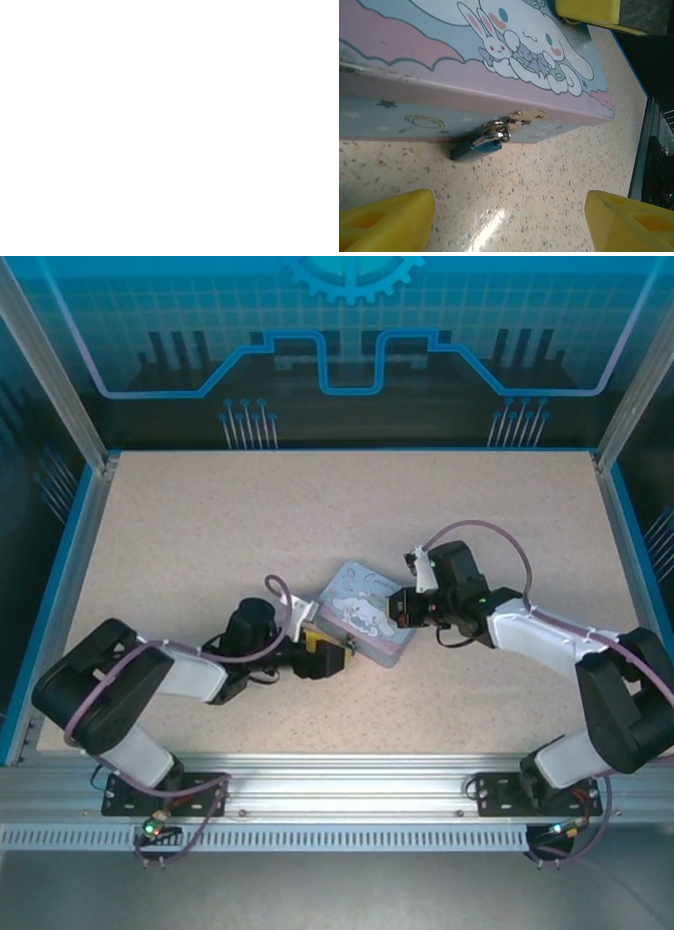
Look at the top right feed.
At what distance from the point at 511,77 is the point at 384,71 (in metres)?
0.05

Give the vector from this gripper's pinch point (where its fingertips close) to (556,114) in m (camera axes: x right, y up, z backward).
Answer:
(0.026, 0.040, -0.018)

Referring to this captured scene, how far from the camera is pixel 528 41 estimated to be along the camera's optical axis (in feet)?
0.34

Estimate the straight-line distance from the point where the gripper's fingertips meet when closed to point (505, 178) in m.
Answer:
0.07

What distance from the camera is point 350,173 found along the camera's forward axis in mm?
100

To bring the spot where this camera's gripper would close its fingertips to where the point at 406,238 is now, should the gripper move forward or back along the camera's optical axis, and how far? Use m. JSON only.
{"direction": "back", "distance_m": 0.023}

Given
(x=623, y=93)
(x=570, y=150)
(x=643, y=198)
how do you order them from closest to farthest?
(x=570, y=150) < (x=643, y=198) < (x=623, y=93)

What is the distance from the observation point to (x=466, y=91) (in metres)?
0.07

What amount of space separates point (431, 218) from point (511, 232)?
0.252 feet

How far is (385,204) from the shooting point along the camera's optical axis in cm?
7.3

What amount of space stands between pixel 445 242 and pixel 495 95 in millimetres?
93

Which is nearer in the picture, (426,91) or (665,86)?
(426,91)

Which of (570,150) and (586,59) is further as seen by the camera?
(570,150)

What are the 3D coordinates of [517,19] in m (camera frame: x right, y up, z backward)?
(0.006, 0.054, -0.103)

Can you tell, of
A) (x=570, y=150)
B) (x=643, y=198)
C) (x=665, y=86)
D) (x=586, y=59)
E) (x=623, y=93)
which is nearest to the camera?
(x=586, y=59)

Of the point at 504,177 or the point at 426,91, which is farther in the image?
the point at 504,177

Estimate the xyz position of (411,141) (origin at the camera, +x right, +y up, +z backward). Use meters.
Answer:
(-0.058, -0.009, -0.124)

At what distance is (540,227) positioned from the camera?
166mm

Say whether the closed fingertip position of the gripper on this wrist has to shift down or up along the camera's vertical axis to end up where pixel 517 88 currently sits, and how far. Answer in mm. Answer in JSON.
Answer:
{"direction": "up", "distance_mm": 50}

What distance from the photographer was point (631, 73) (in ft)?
1.74

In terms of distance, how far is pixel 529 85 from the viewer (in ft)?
0.31

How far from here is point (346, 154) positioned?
0.333ft

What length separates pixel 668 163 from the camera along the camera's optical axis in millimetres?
357

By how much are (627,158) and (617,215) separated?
308 millimetres

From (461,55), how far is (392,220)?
59 mm

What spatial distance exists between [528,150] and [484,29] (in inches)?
4.85

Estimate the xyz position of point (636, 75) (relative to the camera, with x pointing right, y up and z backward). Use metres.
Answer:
(0.369, 0.144, -0.574)
